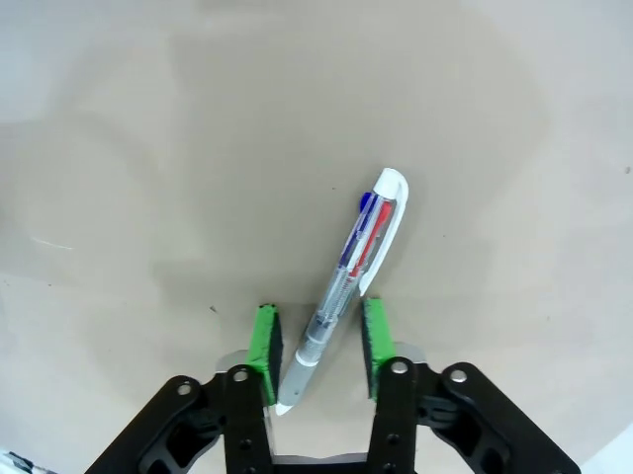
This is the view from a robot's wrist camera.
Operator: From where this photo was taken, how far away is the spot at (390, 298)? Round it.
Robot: about 0.15 m
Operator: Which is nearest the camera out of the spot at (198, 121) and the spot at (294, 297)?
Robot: the spot at (198, 121)
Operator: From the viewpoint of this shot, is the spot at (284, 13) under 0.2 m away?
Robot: yes
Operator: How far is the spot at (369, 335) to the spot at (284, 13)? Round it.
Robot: about 0.11 m
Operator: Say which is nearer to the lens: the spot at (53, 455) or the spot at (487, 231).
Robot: the spot at (487, 231)
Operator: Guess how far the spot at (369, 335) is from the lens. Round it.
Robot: about 0.12 m
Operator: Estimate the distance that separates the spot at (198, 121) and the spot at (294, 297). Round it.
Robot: about 0.08 m
